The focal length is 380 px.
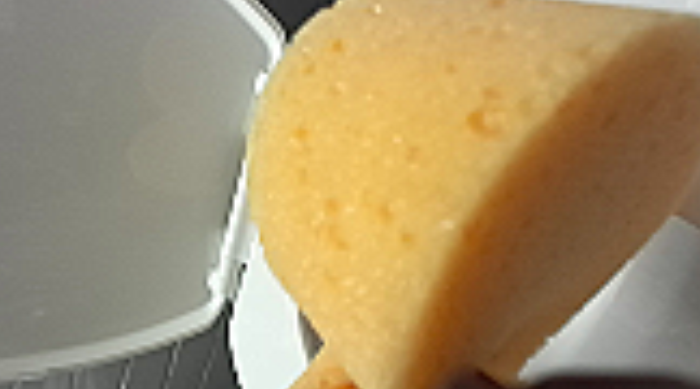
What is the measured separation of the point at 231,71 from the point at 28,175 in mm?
173

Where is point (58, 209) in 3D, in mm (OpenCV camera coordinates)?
(-232, 12, 294)

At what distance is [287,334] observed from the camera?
31.7cm

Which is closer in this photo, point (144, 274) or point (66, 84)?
point (66, 84)

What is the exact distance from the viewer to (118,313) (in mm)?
339

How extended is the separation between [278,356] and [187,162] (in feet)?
0.614

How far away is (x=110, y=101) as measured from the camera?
0.292 meters

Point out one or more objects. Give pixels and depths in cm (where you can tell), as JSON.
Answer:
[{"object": "sponge", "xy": [455, 188]}, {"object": "pale lid", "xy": [101, 153], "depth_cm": 29.9}]

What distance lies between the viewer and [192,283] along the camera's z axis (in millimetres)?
367

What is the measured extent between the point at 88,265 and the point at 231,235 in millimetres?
120

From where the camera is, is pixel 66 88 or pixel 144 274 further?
pixel 144 274

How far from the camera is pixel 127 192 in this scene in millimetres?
317

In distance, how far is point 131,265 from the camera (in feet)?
1.102

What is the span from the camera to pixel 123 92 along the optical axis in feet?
0.968

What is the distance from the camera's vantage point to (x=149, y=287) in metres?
0.348

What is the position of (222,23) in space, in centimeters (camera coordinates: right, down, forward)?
(-10.6, -14.2, 31.2)

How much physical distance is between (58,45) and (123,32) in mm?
44
